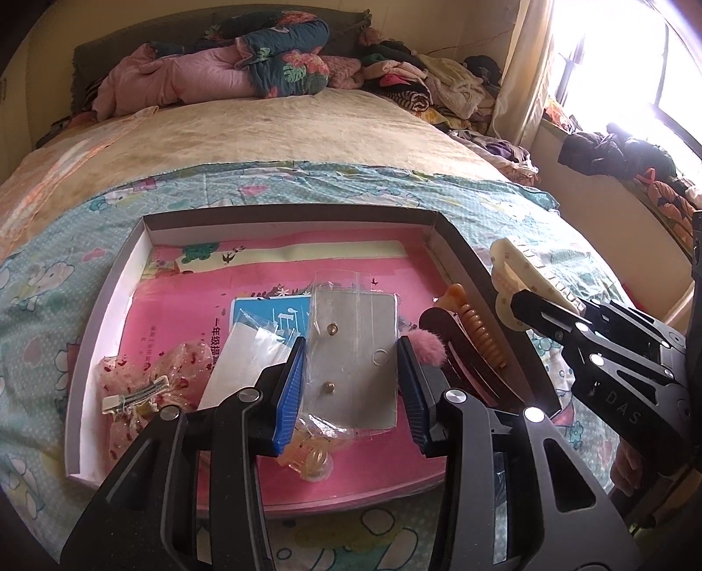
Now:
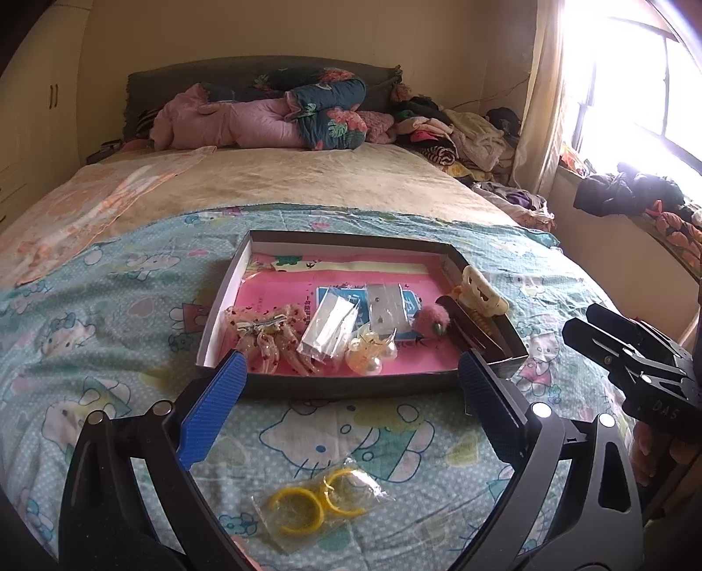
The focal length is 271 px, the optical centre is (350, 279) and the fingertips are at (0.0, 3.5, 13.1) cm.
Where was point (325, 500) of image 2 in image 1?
out of view
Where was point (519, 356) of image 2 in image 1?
[544, 394]
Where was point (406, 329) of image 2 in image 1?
[374, 371]
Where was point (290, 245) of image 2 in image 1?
[203, 229]
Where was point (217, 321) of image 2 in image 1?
[90, 384]
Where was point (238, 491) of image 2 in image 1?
out of view
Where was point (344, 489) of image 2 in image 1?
out of view
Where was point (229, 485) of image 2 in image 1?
out of view
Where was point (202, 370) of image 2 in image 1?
[74, 479]
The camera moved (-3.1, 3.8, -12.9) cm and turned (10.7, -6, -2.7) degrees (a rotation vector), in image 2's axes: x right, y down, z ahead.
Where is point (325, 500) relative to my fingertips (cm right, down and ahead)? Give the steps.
Match in image 1: out of view, so can't triangulate
Estimated depth: about 13.2 cm
Right of the camera: about -1.6 cm
Down from the camera: about 14.3 cm
Offset = (right, down, depth) - fingertips = (-1.6, 14.3, 13.2) - (0.0, 3.5, 13.1) = (-1.6, 10.8, 0.1) cm
Between the fingers? no
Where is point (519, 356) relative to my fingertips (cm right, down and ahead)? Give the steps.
Match in image 1: (544, 394)
Lens distortion: too large to triangulate
Estimated depth: about 23.3 cm
Right of the camera: about 17.6 cm
Down from the camera: about 7.9 cm
Offset = (right, down, depth) - fingertips = (17.6, 7.9, 23.3) - (0.0, 3.5, 13.1) = (17.6, 4.4, 10.2) cm
Between the fingers? no
